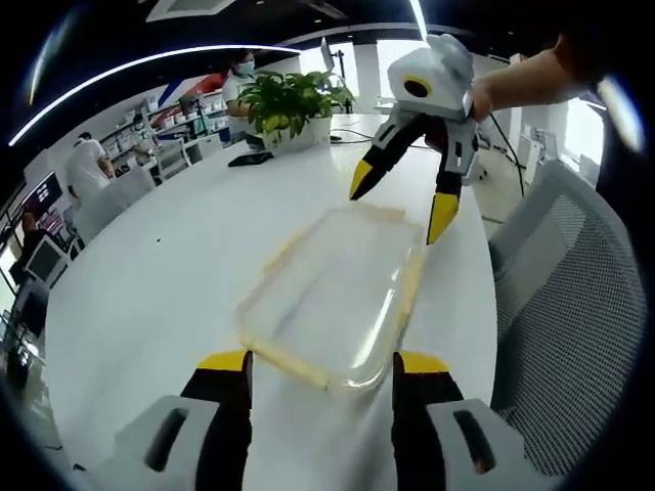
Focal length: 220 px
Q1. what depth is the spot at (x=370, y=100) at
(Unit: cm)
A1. 442.8cm

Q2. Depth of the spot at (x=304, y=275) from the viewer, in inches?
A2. 10.0in

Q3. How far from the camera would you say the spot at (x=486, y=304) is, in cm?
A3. 19.2cm

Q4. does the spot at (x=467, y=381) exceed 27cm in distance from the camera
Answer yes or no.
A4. no

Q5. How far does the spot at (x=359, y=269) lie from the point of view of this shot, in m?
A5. 0.251m

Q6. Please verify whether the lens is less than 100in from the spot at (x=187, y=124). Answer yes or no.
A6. no

